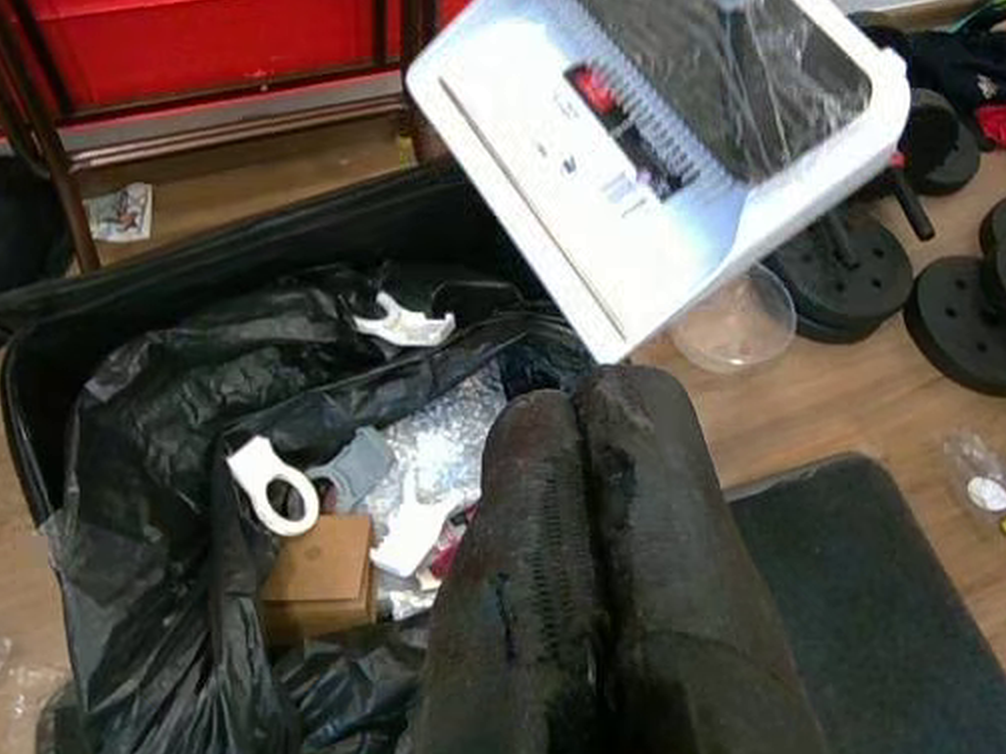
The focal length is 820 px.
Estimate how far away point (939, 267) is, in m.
1.149
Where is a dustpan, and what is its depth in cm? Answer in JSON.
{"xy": [655, 101], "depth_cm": 57.3}
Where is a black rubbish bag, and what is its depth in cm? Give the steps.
Pixel: (161, 549)
Edges: (83, 715), (417, 268)
Size in the image = √((417 - 83)² + (715 - 268)²) = 558 px
Real size ≈ 43.4 cm
Distance from the camera = focal length · real size / size in the image = 820 · 43.4 / 558 = 63.8 cm
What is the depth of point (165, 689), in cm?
55.2
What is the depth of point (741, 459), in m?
0.979
